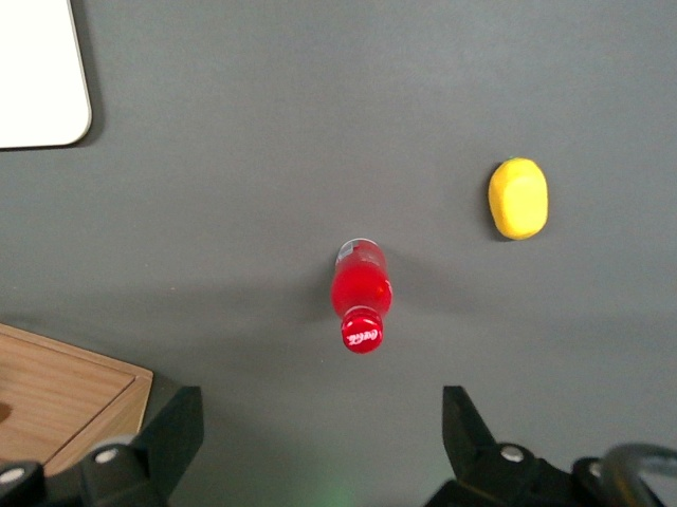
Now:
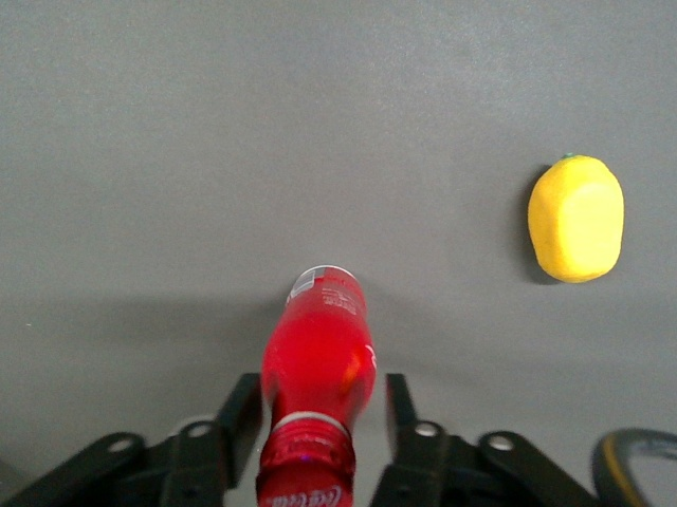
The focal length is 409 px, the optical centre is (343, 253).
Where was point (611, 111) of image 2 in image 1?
[541, 123]
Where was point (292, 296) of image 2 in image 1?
[340, 258]
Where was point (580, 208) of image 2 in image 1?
[516, 192]
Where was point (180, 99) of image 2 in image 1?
[258, 140]
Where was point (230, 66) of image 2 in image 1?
[288, 116]
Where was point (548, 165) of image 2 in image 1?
[500, 162]
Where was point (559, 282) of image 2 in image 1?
[508, 239]
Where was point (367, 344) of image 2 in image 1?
[386, 280]
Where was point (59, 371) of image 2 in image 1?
[192, 317]
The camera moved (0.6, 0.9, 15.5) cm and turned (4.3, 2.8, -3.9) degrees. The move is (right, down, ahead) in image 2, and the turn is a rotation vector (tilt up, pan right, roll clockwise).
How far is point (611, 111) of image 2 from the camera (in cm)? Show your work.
In image 1: (541, 123)
Lens distortion: small
Without the rotation = (541, 123) rotated by (-4.3, -2.8, 3.9) degrees = (520, 171)
Shift in x = 520 - 611 = -91 px
Pixels from centre = 520 - 343 = 177 px
Depth = (focal length · move right - pixels from centre · move ahead) / shift = (409 · 0.6 - 177 · 15.5) / (-91) = (245.4 - 2743.5) / (-91) = -2498.1 / (-91) = 27.5 cm
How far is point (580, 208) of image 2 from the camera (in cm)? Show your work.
In image 1: (516, 192)
Lens distortion: small
Without the rotation = (516, 192) rotated by (-4.3, -2.8, 3.9) degrees = (494, 235)
Shift in x = 494 - 580 = -86 px
Pixels from centre = 494 - 343 = 151 px
Depth = (focal length · move right - pixels from centre · move ahead) / shift = (409 · 0.6 - 151 · 15.5) / (-86) = (245.4 - 2340.5) / (-86) = -2095.1 / (-86) = 24.4 cm
